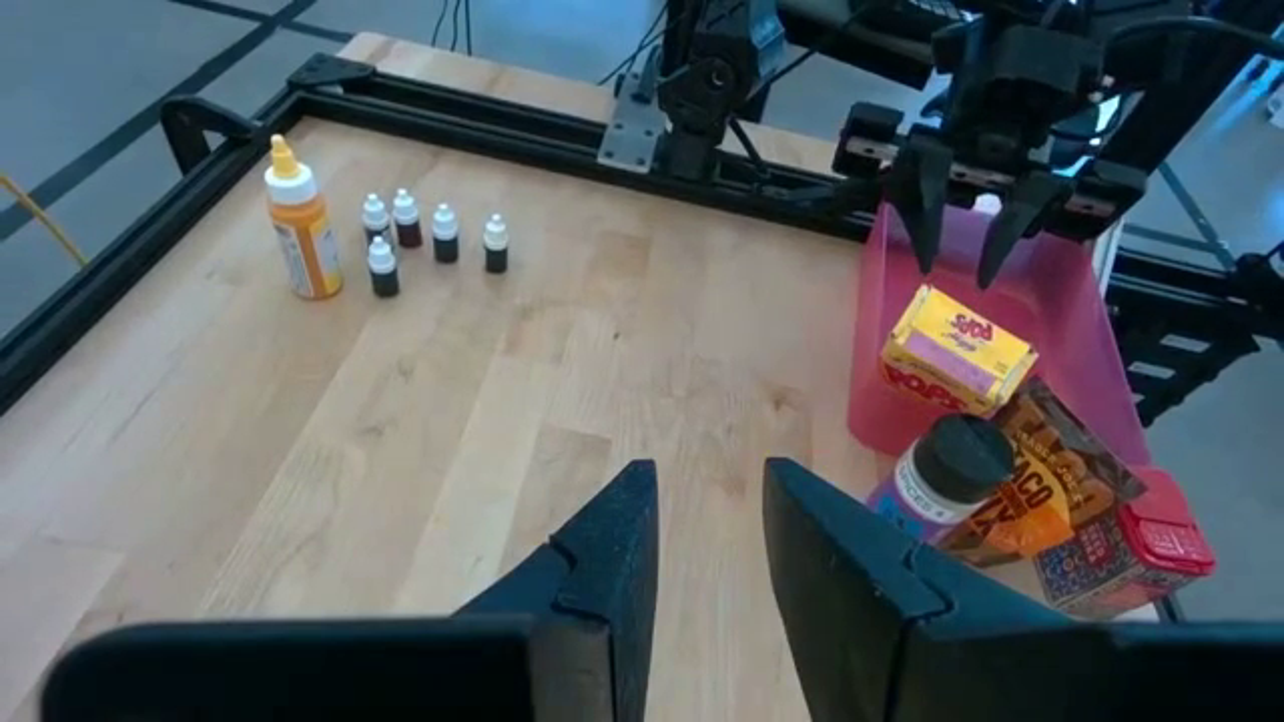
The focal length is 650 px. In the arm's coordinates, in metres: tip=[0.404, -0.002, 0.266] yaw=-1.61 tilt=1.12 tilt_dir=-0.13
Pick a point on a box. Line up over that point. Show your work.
Box: pixel (961, 349)
Going straight down, the gripper lands: below the image
Error right in the image ≈ 0.203 m
Error up in the image ≈ 0.208 m
Image right, in the arm's axes = (cos(yaw), sin(yaw)) = (cos(-1.61), sin(-1.61)) = (-0.039, -0.999)
Image up, in the arm's axes = (-sin(yaw), cos(yaw)) = (0.999, -0.039)
Move = error right × image right + error up × image up = 0.203 × (-0.039, -0.999) + 0.208 × (0.999, -0.039) = (0.200, -0.211) m
Goal = tip + move = (0.404, -0.002) + (0.200, -0.211) = (0.604, -0.213) m
Length of the move = √(0.200² + (-0.211)²) = 0.291 m
Lined up to begin with (within 0.02 m)? 0.291 ≥ 0.02, so no
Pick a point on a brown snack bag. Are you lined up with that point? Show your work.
Brown snack bag: pixel (1048, 478)
Going straight down, the gripper lands: below the image
Error right in the image ≈ 0.247 m
Error up in the image ≈ 0.141 m
Image right, in the arm's axes = (cos(yaw), sin(yaw)) = (cos(-1.61), sin(-1.61)) = (-0.039, -0.999)
Image up, in the arm's axes = (-sin(yaw), cos(yaw)) = (0.999, -0.039)
Move = error right × image right + error up × image up = 0.247 × (-0.039, -0.999) + 0.141 × (0.999, -0.039) = (0.131, -0.252) m
Goal = tip + move = (0.404, -0.002) + (0.131, -0.252) = (0.535, -0.254) m
Length of the move = √(0.131² + (-0.252)²) = 0.284 m
Lined up (within 0.02 m)? 0.284 ≥ 0.02, so no
